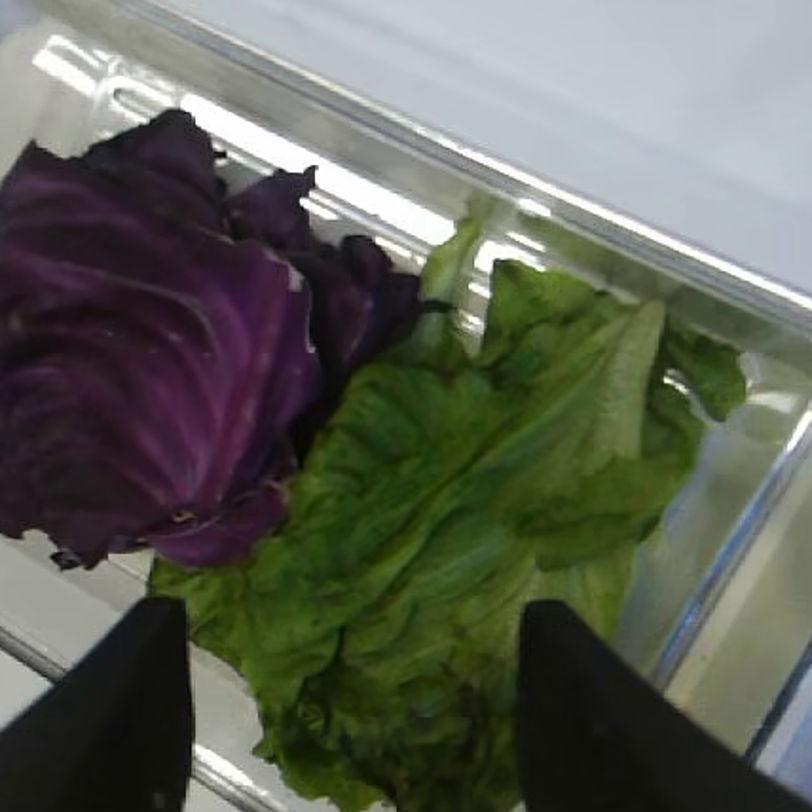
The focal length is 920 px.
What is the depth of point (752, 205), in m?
0.21
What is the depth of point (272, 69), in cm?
22.4
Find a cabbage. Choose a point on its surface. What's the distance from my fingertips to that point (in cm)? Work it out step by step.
Where the fingertips would meet: at (354, 671), depth ≈ 11.9 cm
Cabbage: at (135, 376), depth ≈ 20.1 cm
Ahead = object depth − fingertip depth = 20.1 − 11.9 = 8.2 cm
Right of the fingertips ≈ -4.8 cm
Down from the fingertips ≈ -4.1 cm
Distance = √(ahead² + right² + down²) = √(8.2² + (-4.8)² + (-4.1)²) = 10.3 cm
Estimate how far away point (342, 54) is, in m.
0.23
